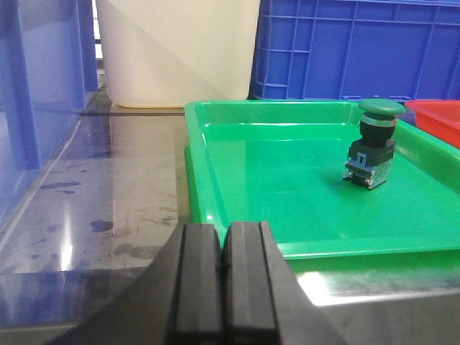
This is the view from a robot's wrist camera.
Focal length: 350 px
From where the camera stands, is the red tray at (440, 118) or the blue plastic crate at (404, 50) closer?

The red tray is closest.

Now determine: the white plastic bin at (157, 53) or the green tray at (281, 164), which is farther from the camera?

The white plastic bin is farther.

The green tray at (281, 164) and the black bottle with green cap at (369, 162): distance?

3.5 in

